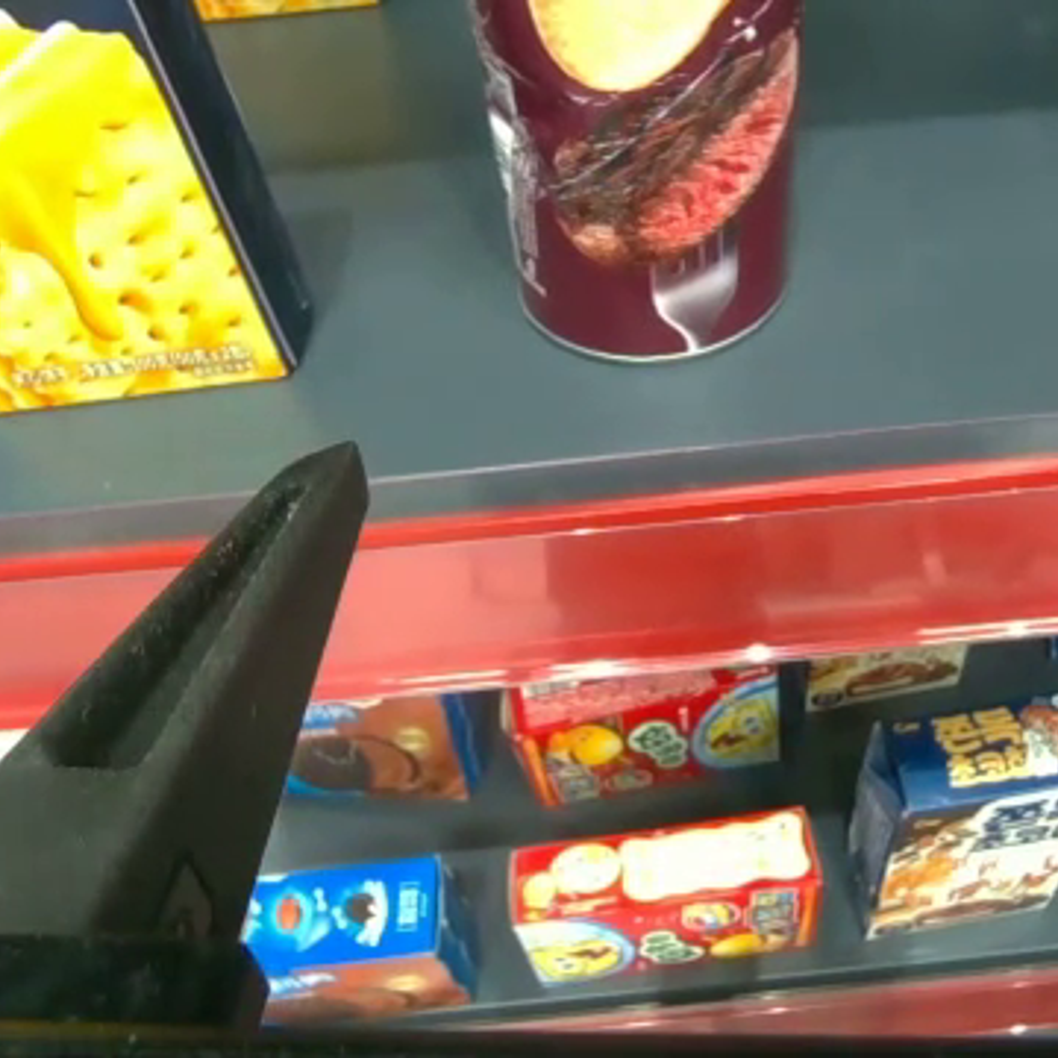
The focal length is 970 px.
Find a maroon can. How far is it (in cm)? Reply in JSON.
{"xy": [642, 86], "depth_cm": 16.9}
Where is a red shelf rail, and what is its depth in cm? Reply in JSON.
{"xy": [836, 562], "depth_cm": 20.0}
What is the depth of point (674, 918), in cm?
46.4
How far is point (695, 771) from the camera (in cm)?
56.8
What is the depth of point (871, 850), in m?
0.468
